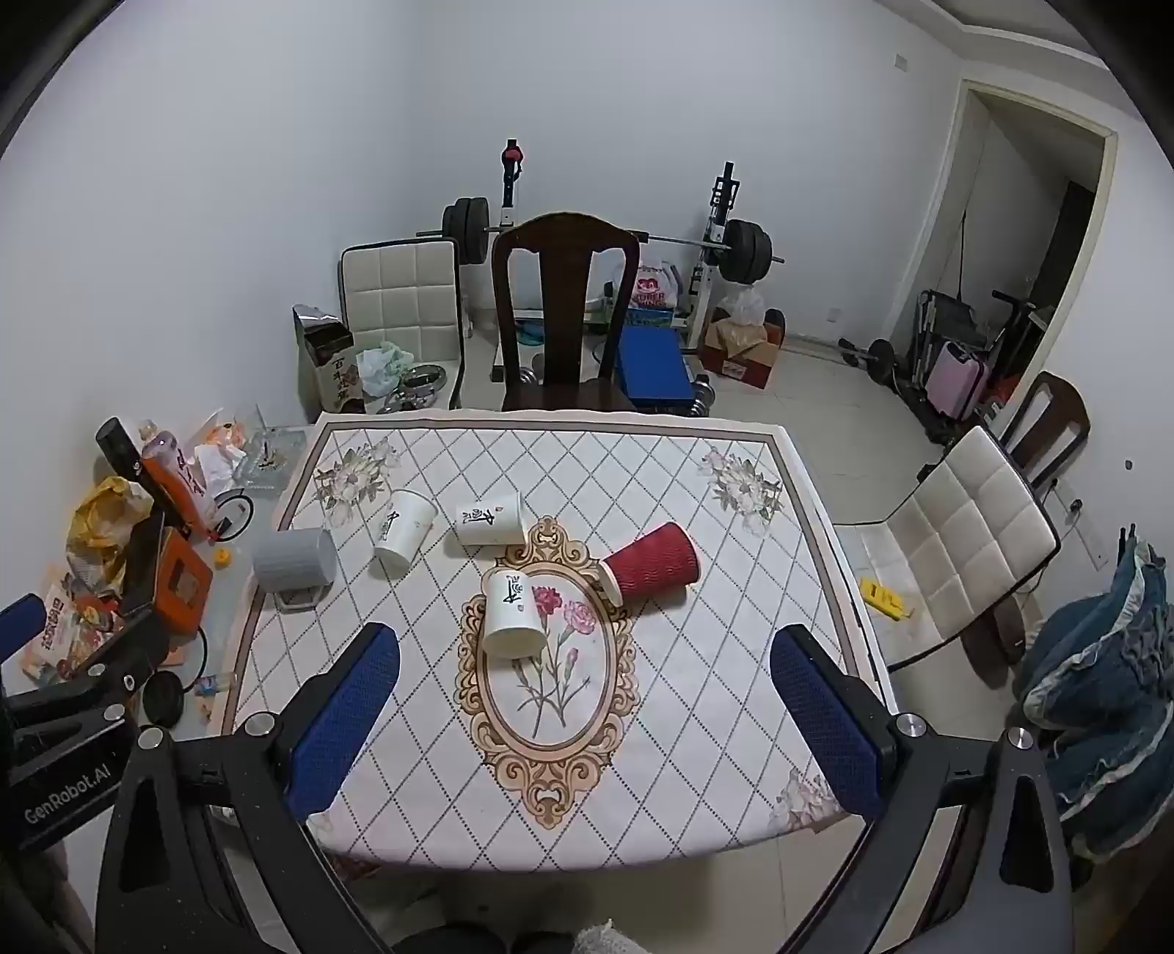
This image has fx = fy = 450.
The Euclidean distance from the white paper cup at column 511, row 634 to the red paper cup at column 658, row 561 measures 19.6 cm.
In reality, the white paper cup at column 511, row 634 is 6.0 cm wide.
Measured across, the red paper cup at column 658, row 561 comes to 7.0 cm.
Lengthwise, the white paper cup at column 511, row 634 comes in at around 10.6 cm.
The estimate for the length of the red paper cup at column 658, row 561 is 12.1 cm.
